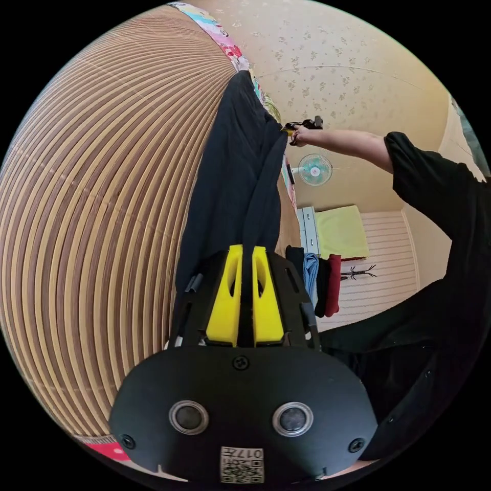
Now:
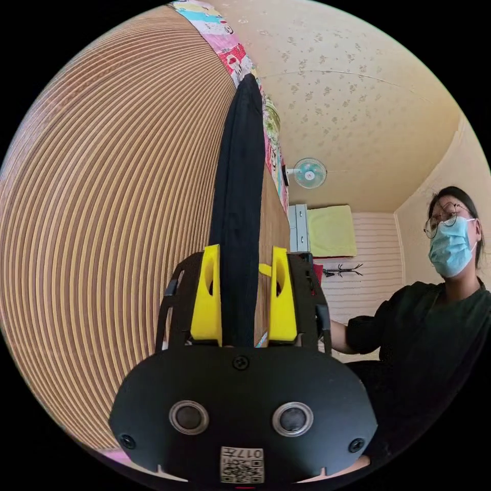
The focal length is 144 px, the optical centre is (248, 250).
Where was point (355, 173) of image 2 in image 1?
[360, 169]
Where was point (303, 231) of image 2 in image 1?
[312, 234]
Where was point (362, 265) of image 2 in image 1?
[375, 266]
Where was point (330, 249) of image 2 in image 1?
[341, 251]
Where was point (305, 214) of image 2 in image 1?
[312, 216]
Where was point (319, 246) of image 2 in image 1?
[329, 248]
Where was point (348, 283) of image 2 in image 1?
[362, 286]
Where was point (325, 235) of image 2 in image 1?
[334, 236]
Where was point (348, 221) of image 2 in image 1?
[356, 221]
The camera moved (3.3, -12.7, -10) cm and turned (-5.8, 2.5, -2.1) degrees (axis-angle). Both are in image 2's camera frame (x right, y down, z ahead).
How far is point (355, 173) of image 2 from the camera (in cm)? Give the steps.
In image 1: (360, 169)
Lens distortion: too large to triangulate
Depth ≈ 140.9 cm
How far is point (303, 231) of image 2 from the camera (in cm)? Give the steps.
In image 1: (312, 234)
Lens distortion: small
Corrected for the turn = (312, 234) rotated by (5.8, -2.5, 2.1) degrees = (306, 222)
Parallax in y = 222 - 231 = -9 px, too small to triangulate
Depth ≈ 228.0 cm
